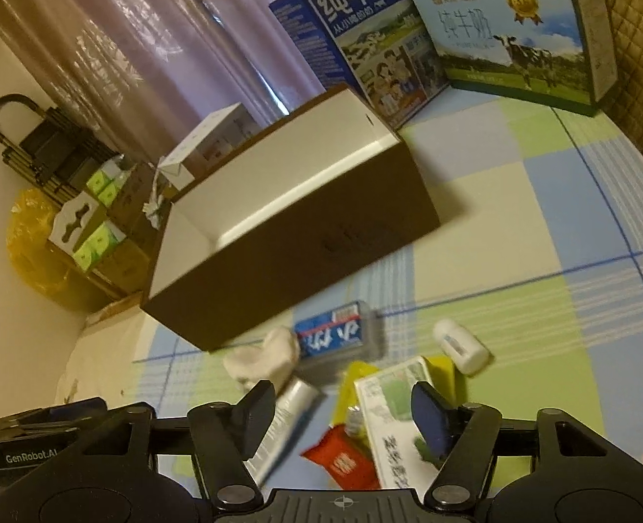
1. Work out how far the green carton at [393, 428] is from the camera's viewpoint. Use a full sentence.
From the lens, the green carton at [393, 428] is about 0.228 metres away.
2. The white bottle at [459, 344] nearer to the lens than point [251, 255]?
yes
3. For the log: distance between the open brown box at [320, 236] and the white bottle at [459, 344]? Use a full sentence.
In the real scene, the open brown box at [320, 236] and the white bottle at [459, 344] are separated by 0.174 metres, point to point.
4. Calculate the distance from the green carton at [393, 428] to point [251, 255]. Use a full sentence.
distance from the green carton at [393, 428] to point [251, 255] is roughly 0.221 metres
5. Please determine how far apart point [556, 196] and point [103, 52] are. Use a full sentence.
The actual distance between point [556, 196] and point [103, 52] is close to 1.885 metres.
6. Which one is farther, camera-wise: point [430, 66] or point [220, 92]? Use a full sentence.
In terms of distance to the camera, between point [430, 66] and point [220, 92] the larger belongs to point [220, 92].
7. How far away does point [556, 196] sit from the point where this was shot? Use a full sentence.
From the lens, point [556, 196] is about 0.329 metres away.
